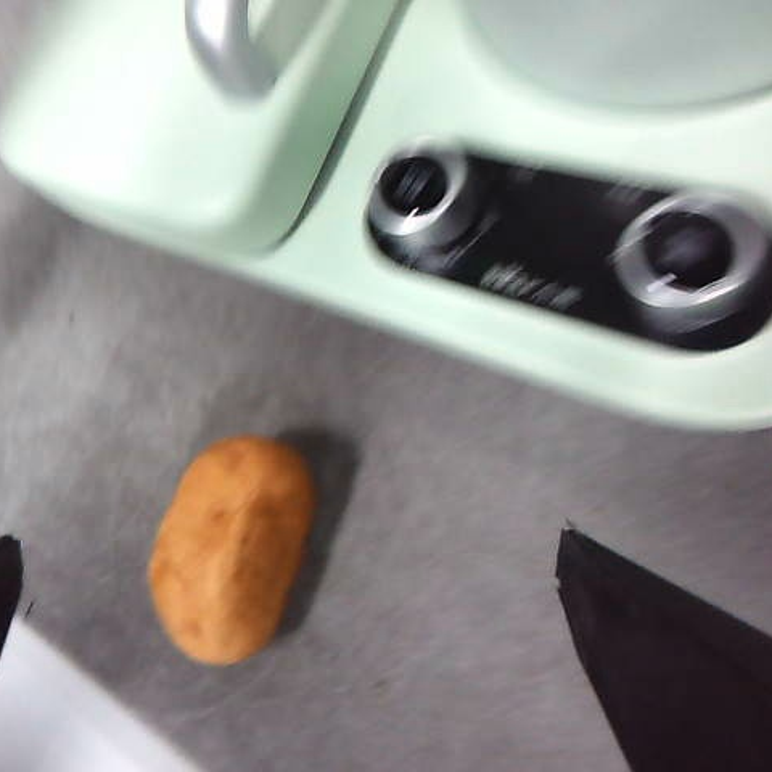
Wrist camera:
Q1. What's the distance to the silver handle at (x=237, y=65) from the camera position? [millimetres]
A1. 250 mm.

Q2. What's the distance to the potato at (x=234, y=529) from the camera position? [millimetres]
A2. 272 mm.

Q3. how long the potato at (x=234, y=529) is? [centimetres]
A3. 8.9 cm.

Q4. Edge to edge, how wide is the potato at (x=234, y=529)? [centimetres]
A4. 5.8 cm.

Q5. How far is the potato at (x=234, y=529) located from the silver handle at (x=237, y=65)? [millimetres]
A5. 166 mm.

